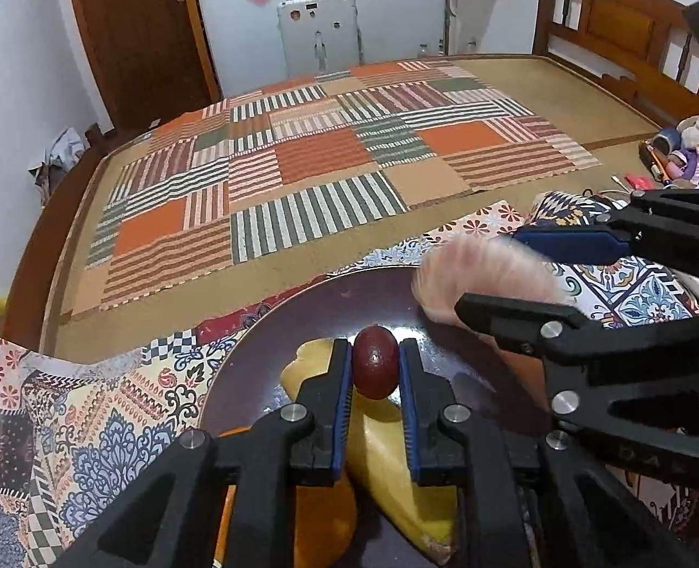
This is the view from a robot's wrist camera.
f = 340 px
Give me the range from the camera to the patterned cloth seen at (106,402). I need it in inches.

Roughly 7 in from the viewpoint.

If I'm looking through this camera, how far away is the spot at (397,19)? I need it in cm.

I'd estimate 148 cm.

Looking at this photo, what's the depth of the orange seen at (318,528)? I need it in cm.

Approximately 9 cm.

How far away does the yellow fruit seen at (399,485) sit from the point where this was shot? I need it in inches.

4 in from the camera.

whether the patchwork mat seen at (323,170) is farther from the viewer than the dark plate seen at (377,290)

Yes.

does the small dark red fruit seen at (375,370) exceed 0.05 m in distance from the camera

Yes.

